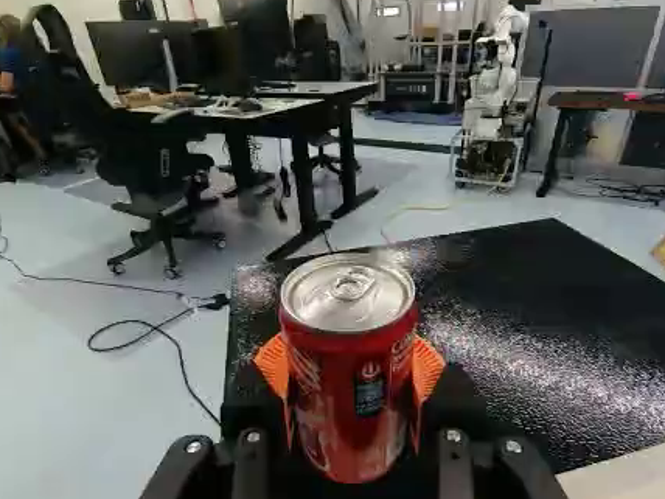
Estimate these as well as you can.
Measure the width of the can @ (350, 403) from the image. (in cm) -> Roughly 5.1 cm
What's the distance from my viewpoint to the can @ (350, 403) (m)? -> Roughly 0.152 m
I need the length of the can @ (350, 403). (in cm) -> Roughly 11.4 cm
